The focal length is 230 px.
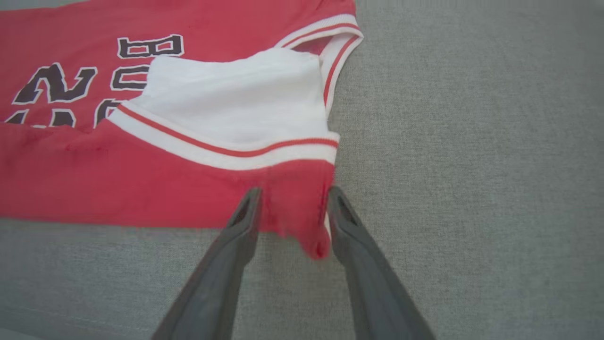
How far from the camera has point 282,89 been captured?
5.62 inches

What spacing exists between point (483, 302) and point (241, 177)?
0.141 meters

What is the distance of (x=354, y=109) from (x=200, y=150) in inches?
4.07

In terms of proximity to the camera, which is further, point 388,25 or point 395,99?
point 388,25

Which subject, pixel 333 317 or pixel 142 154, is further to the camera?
pixel 142 154

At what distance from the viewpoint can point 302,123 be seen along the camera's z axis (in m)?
0.134

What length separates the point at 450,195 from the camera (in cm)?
12.9

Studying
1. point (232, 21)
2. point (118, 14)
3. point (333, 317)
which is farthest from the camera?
point (118, 14)

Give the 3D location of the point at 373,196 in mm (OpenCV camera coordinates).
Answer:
(41, 6, 132)

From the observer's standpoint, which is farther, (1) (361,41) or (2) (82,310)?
(1) (361,41)

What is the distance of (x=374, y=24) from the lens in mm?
188

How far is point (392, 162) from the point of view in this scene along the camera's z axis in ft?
0.457

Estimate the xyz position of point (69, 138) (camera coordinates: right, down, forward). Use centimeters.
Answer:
(-16.9, -3.5, 15.9)

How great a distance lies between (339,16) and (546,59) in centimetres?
16.3

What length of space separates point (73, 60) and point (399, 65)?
28.6 centimetres

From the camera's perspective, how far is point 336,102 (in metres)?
0.159

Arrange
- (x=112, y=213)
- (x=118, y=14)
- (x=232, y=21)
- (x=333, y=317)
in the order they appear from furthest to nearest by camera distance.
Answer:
(x=118, y=14) → (x=232, y=21) → (x=112, y=213) → (x=333, y=317)

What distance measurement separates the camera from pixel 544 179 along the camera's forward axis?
5.05 inches

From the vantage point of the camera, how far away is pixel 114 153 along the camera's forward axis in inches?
6.03

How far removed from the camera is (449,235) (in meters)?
0.122

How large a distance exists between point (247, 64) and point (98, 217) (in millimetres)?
138

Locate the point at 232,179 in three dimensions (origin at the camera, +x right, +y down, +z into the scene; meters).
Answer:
(-0.041, -0.004, 0.134)
